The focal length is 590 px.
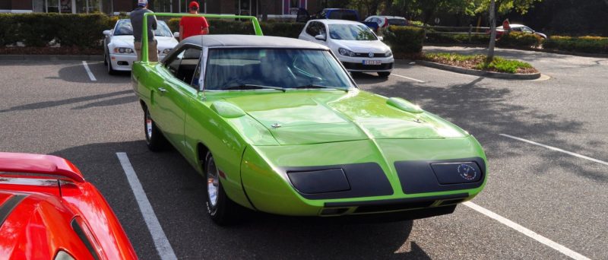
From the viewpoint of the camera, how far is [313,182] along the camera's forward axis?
11.3 feet

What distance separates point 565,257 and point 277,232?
204 cm

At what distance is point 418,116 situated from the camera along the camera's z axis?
462cm

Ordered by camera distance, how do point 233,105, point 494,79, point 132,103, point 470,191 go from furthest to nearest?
point 494,79, point 132,103, point 233,105, point 470,191

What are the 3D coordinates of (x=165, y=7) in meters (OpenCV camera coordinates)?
(-8.99, -7.96, 38.25)

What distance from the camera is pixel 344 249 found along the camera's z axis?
4062 millimetres

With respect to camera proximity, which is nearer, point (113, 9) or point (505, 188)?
point (505, 188)

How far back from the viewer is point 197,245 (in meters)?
4.07

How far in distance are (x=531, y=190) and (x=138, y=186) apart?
371 cm

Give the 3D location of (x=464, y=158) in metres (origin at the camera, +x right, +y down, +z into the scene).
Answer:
(1.06, 0.19, 3.88)

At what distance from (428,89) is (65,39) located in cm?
1117

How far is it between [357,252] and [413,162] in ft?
2.59

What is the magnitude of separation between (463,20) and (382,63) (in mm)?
35911

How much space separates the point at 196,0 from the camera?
40156mm

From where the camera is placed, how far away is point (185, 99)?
499cm

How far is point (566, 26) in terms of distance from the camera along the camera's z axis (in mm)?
43000

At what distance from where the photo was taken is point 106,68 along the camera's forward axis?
49.0ft

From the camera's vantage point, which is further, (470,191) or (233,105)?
(233,105)

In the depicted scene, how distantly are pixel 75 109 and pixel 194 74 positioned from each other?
15.6ft

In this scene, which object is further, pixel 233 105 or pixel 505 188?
pixel 505 188

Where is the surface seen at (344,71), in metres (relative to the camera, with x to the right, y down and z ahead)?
(0.39, -0.56, 5.67)

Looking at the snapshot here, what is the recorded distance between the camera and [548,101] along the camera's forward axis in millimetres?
12047

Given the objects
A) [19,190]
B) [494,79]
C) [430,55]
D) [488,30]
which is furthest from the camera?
[488,30]
